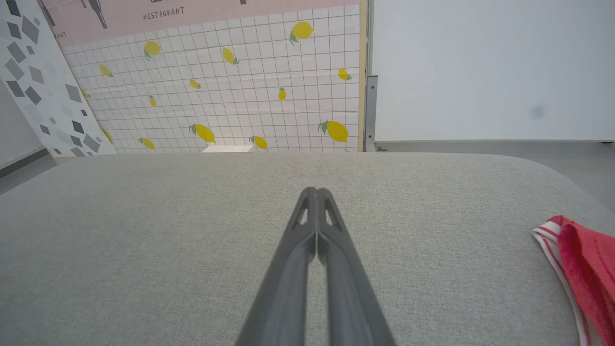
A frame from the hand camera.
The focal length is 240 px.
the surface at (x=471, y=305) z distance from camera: 19.3 cm.
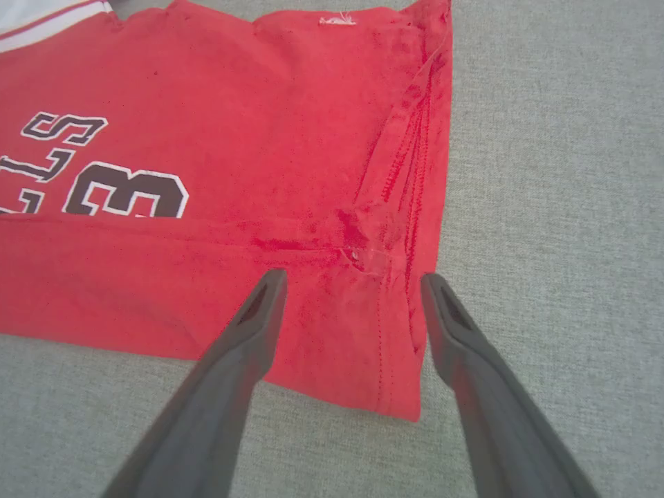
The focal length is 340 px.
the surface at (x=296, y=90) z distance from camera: 21.2 cm.
